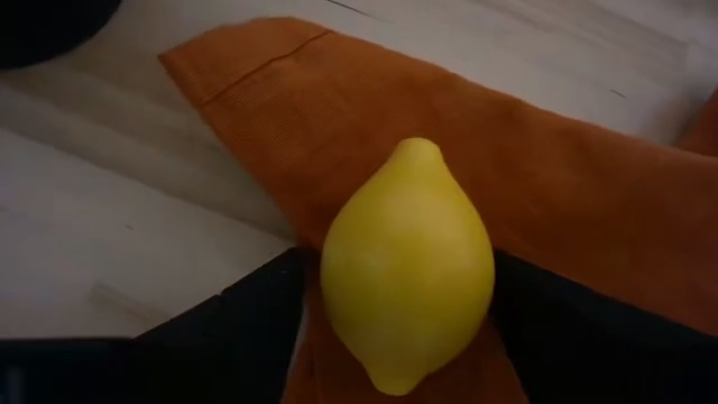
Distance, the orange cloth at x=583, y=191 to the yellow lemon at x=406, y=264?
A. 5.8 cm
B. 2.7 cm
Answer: A.
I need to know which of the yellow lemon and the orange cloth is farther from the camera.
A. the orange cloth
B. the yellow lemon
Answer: A.
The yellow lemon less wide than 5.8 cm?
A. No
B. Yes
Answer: B.
